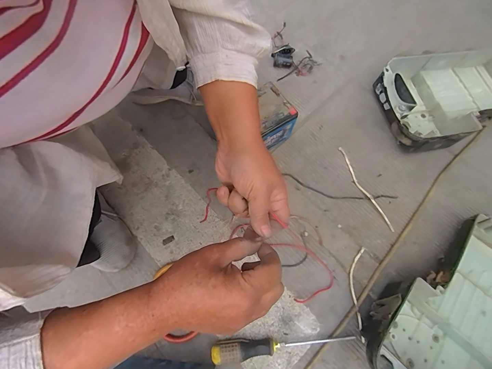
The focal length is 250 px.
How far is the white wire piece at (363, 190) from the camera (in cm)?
56.1
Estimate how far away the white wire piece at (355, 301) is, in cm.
47.9
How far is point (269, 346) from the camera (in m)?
0.424
